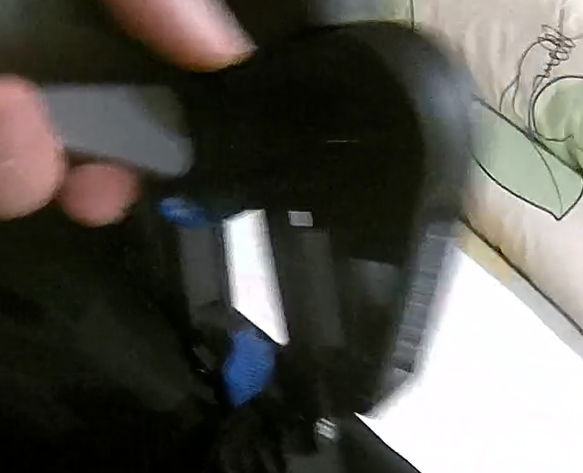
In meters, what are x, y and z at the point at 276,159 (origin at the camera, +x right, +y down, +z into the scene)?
(-0.003, -0.015, 0.130)

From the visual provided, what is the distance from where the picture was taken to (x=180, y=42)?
4.92 inches

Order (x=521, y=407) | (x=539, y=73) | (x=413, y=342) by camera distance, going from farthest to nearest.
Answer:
(x=539, y=73), (x=521, y=407), (x=413, y=342)

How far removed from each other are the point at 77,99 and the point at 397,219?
6.4 centimetres

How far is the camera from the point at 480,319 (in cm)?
46.1

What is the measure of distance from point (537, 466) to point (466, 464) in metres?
0.063

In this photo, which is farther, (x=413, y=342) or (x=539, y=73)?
(x=539, y=73)

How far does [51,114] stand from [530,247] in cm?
53.5

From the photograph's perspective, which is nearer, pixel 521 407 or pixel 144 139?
pixel 144 139

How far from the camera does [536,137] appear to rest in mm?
605

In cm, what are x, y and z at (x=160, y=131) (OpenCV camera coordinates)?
(-2.6, -2.2, 13.6)

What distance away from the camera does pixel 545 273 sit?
0.583m

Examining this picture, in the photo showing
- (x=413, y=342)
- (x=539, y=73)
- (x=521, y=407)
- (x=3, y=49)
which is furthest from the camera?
(x=539, y=73)

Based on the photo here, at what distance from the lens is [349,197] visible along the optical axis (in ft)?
0.412

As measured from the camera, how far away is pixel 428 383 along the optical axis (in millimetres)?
341

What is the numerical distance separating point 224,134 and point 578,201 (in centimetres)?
52.0

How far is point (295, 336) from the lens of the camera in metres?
0.149

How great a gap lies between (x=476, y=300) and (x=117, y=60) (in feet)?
1.331

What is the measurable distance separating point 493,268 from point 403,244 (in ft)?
1.568

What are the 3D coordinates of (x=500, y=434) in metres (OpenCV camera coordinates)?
(0.113, 0.102, 0.338)

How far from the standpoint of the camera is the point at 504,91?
0.608 meters

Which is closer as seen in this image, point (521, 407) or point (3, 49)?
point (3, 49)

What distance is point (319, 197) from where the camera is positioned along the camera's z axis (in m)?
0.129
